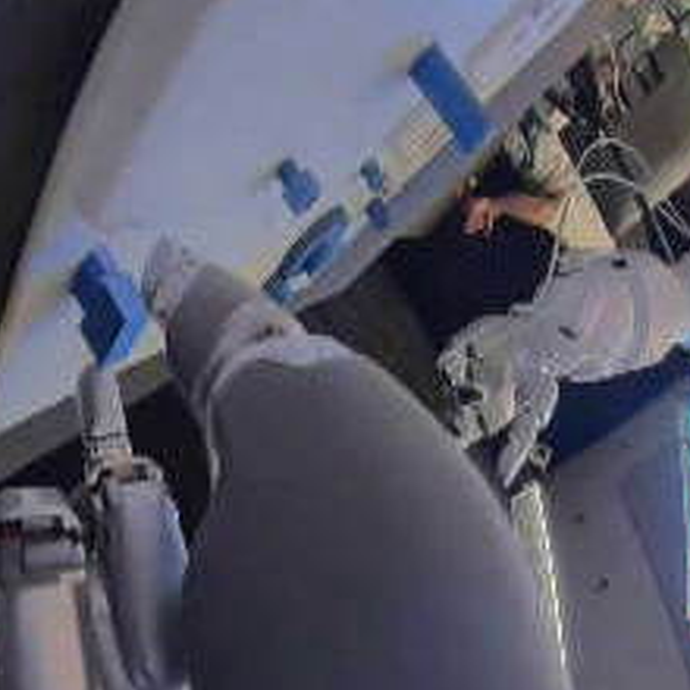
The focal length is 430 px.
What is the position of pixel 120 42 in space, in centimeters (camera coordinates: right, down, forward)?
(-4.3, -5.4, 7.6)

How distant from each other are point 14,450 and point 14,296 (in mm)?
131

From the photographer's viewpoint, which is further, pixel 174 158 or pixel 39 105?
pixel 174 158

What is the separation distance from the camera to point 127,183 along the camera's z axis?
0.089m

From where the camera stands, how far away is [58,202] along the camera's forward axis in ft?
0.299

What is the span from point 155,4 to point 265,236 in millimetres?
161

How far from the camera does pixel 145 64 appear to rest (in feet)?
0.251

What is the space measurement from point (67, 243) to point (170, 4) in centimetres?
6.4

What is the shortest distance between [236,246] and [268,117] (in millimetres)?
95

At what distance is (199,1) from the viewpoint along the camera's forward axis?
0.071 metres

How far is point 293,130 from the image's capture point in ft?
0.454

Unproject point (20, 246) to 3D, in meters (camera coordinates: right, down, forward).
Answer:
(-0.089, -0.027, 0.097)

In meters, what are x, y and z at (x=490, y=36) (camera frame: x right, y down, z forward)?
(0.095, -0.149, 0.240)

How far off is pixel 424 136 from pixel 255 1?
9.66 inches

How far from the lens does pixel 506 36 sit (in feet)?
0.795

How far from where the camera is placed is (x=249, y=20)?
0.081 metres

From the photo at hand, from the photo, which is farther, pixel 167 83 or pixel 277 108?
pixel 277 108

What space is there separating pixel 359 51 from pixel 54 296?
11.4cm

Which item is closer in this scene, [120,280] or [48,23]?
[48,23]

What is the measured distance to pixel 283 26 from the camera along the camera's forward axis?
0.091 m

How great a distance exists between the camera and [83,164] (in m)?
0.086
